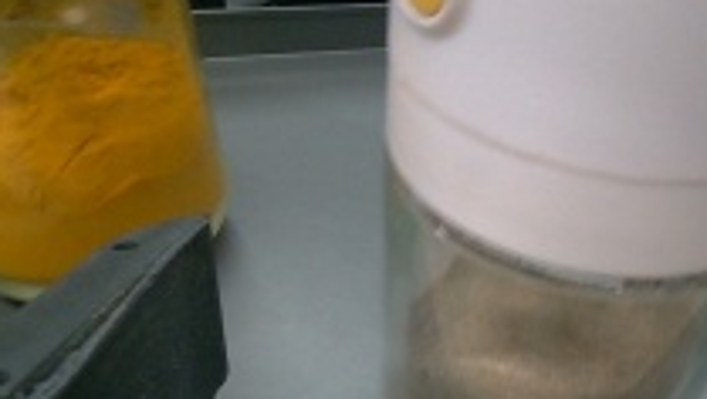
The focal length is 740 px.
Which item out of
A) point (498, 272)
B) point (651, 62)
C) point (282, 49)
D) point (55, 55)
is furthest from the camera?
point (282, 49)

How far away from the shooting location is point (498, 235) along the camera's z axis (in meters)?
0.098

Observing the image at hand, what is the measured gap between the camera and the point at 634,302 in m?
0.099

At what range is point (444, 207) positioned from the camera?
0.103 meters

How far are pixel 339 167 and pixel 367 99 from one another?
0.155 ft

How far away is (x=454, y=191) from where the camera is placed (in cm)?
10.0

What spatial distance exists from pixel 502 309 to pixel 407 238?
0.019 metres

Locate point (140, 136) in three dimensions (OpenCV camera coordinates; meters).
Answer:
(-0.048, -0.015, 0.181)

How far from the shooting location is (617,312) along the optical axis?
100mm

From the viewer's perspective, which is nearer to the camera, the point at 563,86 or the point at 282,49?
the point at 563,86

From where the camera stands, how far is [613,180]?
8.7 cm

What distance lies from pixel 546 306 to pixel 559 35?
0.041 meters

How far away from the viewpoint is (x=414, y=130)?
4.06 inches

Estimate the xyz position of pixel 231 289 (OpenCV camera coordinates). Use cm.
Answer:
(-3.3, 2.5, 21.6)

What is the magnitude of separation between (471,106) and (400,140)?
0.019 meters

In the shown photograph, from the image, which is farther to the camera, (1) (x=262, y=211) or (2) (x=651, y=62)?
(1) (x=262, y=211)

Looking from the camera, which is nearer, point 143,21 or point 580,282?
point 580,282

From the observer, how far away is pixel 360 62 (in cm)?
32.0

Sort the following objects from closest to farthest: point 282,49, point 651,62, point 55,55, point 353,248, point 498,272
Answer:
point 651,62, point 498,272, point 55,55, point 353,248, point 282,49

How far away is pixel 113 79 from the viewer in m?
0.172

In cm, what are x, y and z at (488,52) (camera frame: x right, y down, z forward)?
(1.6, -1.7, 8.6)
